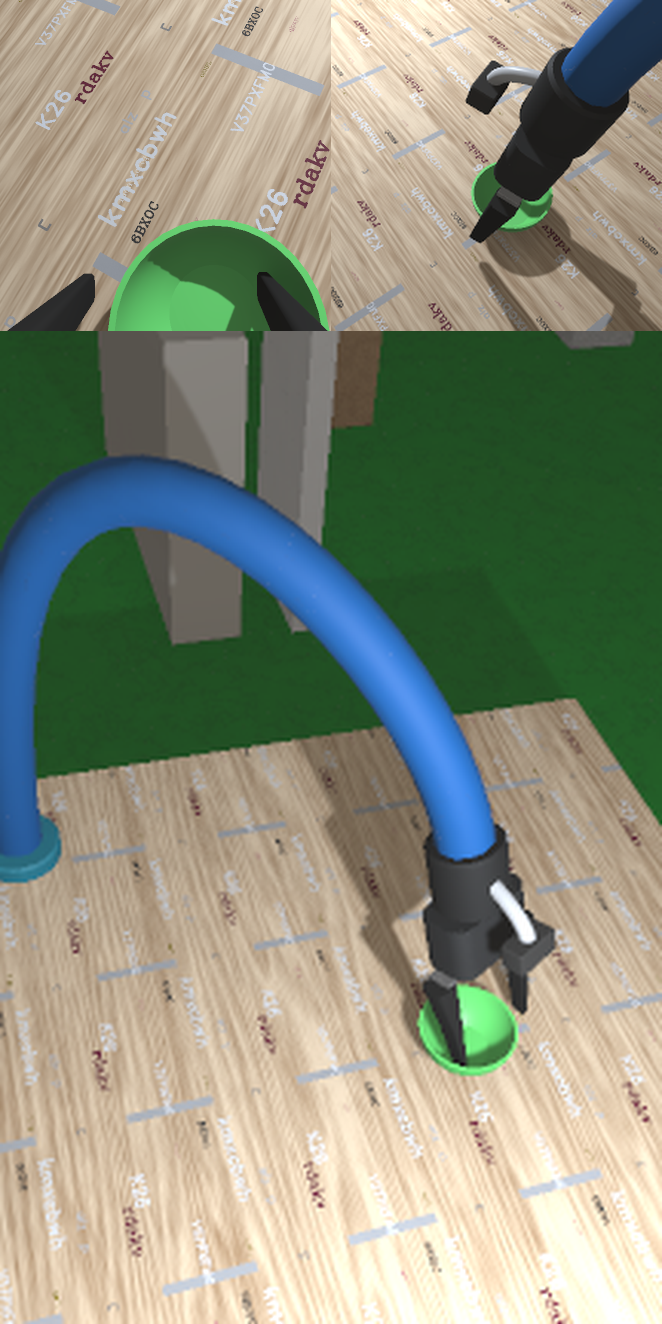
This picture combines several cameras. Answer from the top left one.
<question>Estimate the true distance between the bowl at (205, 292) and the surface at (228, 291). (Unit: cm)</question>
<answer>It comes to 1.3 centimetres.</answer>
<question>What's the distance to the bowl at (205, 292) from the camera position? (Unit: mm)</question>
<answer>Its depth is about 162 millimetres.</answer>
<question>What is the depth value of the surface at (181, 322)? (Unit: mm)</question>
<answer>The surface at (181, 322) sits about 160 millimetres away.</answer>
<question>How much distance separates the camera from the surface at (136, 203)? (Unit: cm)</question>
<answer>Approximately 18.5 centimetres.</answer>
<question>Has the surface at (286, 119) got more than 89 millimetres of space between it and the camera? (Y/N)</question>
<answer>Y</answer>
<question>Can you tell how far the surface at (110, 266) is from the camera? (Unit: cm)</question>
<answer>It's roughly 17.7 centimetres from the lens.</answer>
